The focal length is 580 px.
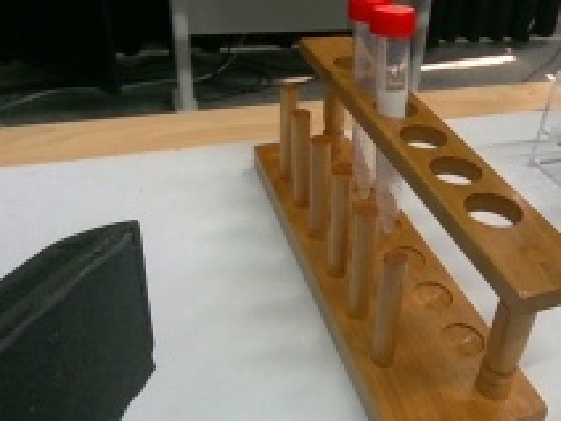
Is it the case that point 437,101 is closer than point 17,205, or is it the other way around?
point 17,205

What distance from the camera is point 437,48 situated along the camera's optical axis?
2388 mm

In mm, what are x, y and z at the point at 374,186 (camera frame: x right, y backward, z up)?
(51, -306, 13)

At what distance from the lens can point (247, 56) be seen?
220.9 centimetres

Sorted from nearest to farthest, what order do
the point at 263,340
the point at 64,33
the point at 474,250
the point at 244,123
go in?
the point at 474,250 < the point at 263,340 < the point at 244,123 < the point at 64,33

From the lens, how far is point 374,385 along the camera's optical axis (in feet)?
0.756

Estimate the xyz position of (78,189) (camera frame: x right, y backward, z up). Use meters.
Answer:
(-0.121, -0.374, 0.013)

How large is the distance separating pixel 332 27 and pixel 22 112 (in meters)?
0.951

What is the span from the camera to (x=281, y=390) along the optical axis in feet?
0.814

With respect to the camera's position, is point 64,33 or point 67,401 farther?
point 64,33

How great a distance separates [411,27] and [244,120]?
257 millimetres

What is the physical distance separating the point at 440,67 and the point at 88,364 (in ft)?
7.626

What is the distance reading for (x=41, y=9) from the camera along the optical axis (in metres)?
1.682

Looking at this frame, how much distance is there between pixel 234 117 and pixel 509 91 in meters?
0.287

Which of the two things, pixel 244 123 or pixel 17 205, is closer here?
pixel 17 205

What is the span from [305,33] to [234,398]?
7.105 feet

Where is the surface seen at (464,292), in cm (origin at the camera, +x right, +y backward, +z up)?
(9.1, -27.4, -4.1)

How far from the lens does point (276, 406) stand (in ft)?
0.793

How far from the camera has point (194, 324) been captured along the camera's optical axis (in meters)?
0.281

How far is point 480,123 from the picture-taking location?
0.462 meters

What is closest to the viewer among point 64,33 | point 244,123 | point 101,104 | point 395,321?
point 395,321

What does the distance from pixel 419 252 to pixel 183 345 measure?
127 mm

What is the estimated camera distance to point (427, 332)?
0.253m
